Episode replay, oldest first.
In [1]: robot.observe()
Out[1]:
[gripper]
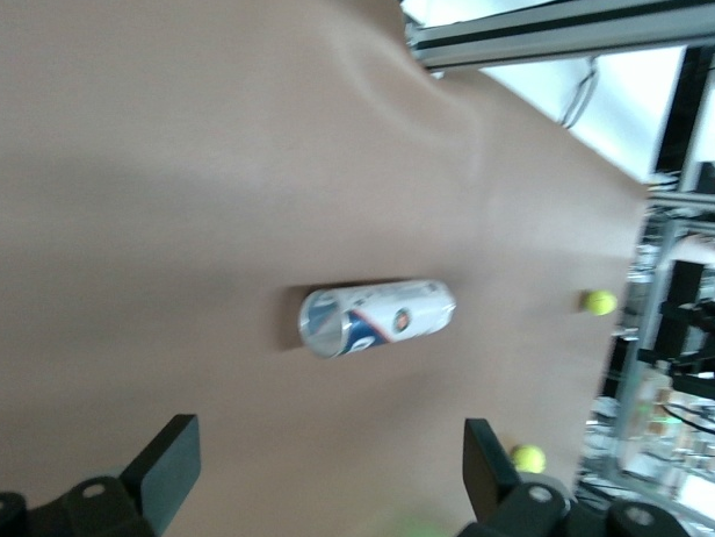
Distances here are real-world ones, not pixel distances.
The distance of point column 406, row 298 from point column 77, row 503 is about 19.0 inches.
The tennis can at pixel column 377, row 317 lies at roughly 20.5 inches from the camera.
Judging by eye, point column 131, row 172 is 14.3 inches from the camera.
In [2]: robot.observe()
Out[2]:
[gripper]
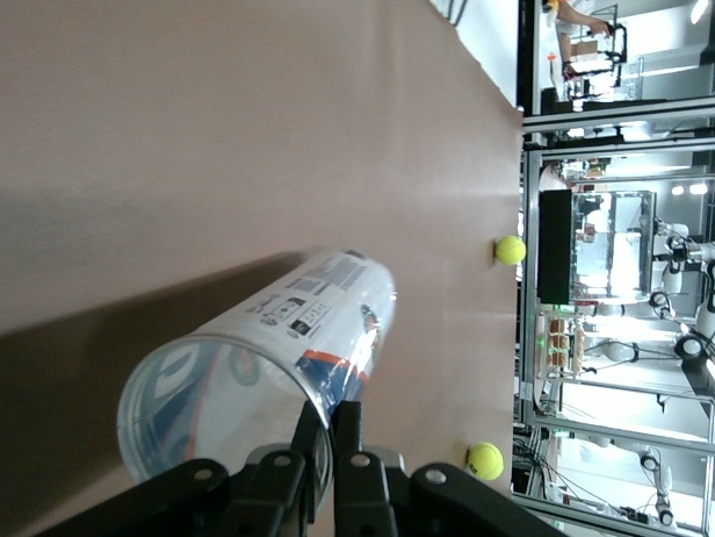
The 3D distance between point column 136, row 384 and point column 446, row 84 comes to 24.3 inches.
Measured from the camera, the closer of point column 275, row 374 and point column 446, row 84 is point column 275, row 374.
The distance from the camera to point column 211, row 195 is 10.0 inches.
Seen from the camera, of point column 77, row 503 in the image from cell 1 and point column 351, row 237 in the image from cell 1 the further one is point column 351, row 237 in the image from cell 1.
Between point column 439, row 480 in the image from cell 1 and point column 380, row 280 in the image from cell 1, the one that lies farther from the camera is point column 439, row 480 in the image from cell 1.
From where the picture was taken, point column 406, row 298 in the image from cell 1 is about 22.3 inches away.
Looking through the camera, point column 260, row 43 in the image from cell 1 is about 16.4 inches away.
